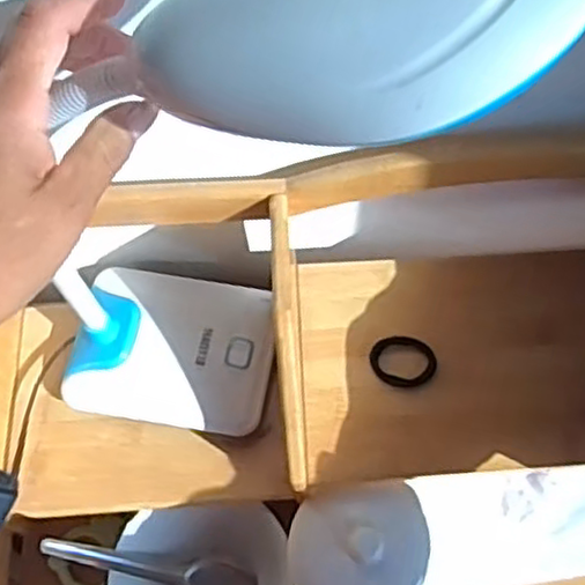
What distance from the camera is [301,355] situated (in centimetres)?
53.8

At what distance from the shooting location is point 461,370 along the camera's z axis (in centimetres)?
51.9

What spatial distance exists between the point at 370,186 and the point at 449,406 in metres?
0.155

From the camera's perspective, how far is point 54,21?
279 mm

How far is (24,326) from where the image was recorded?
0.607m

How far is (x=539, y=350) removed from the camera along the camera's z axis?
533 millimetres

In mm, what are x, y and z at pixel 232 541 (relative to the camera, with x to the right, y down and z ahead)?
(-44, 187, 601)

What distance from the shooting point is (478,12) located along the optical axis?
0.191 metres

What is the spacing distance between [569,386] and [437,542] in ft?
0.535

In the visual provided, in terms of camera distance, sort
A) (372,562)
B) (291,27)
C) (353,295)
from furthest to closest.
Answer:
(353,295)
(372,562)
(291,27)

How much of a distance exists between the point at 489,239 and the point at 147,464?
294mm

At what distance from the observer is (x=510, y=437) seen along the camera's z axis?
0.506 metres

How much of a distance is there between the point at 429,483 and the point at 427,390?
127 mm

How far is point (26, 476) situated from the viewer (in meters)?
0.562

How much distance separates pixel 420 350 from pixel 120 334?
21.3cm

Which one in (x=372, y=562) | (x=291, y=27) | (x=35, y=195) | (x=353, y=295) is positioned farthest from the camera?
(x=353, y=295)

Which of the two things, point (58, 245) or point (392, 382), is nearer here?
point (58, 245)

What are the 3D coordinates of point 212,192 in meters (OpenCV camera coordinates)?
(-0.049, -0.062, 0.492)

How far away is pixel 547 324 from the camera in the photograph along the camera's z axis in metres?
0.556

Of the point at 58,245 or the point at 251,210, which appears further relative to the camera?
the point at 251,210

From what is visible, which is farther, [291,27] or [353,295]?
[353,295]

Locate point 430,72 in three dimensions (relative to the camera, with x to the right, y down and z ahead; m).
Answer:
(0.035, -0.056, 0.197)

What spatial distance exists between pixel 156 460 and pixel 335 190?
0.758 feet
